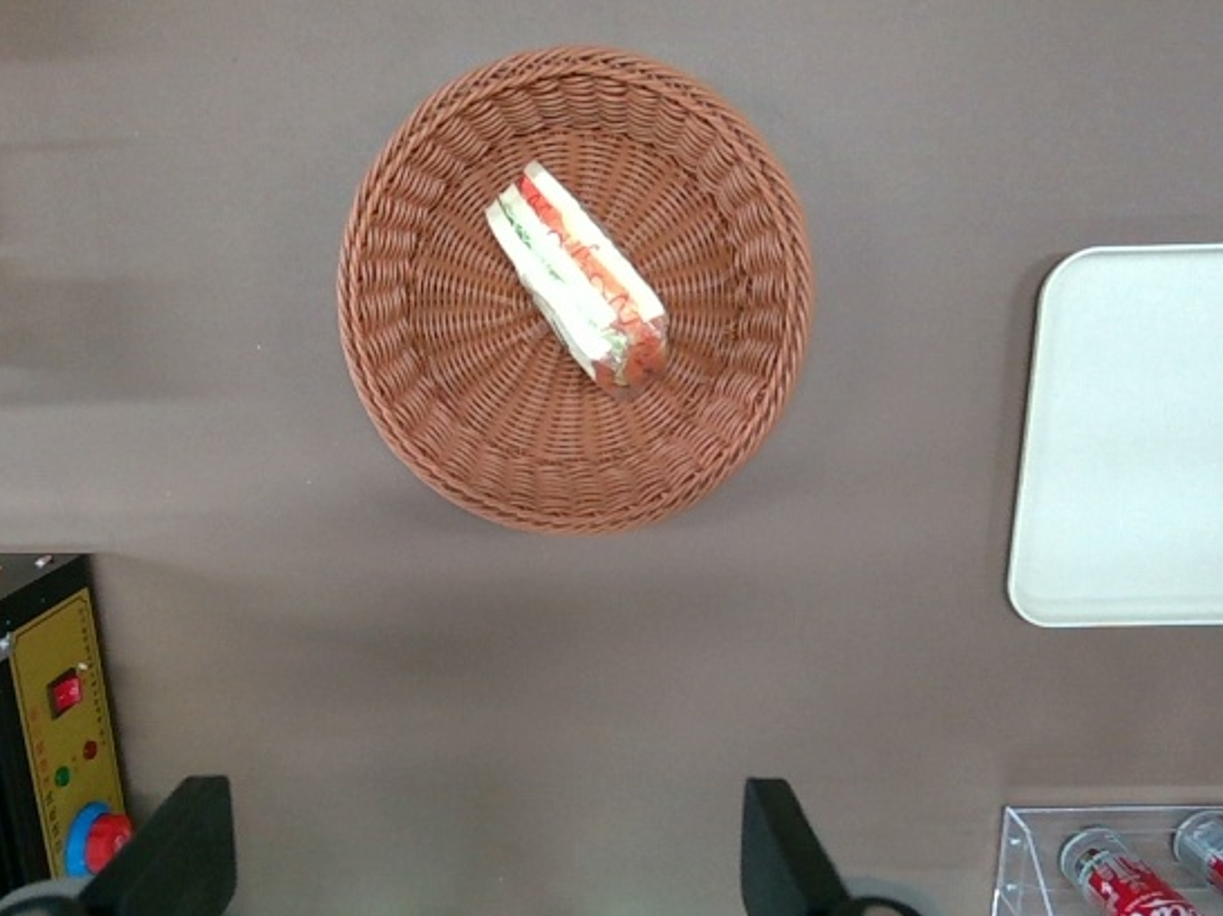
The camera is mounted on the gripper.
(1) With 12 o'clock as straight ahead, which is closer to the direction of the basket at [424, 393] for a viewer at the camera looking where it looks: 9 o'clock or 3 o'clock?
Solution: 9 o'clock.
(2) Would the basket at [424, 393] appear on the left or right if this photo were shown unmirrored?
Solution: Left.
